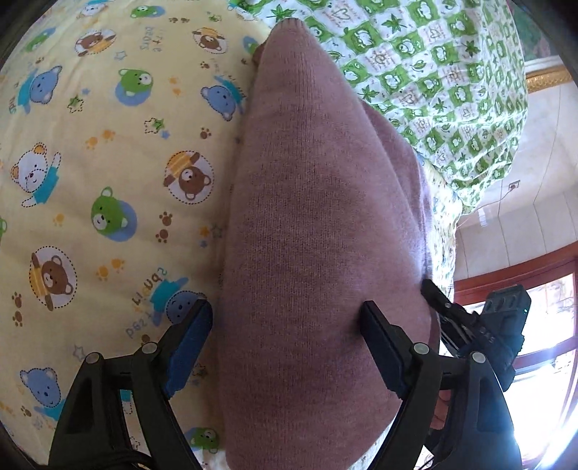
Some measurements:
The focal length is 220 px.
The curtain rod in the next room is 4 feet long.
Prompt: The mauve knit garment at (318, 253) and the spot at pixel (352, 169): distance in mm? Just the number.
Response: 55

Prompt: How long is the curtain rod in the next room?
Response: The curtain rod in the next room is 4 feet long.

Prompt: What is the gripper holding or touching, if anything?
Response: The gripper's right finger is touching the mauve knit fabric.

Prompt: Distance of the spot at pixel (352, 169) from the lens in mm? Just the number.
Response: 119

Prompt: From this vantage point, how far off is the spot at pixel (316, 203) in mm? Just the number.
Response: 108

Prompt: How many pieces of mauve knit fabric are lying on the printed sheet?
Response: There is one piece of mauve knit fabric on the sheet.

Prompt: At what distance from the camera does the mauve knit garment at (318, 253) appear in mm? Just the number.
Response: 105

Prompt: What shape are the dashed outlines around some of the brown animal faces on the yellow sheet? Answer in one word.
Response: Round

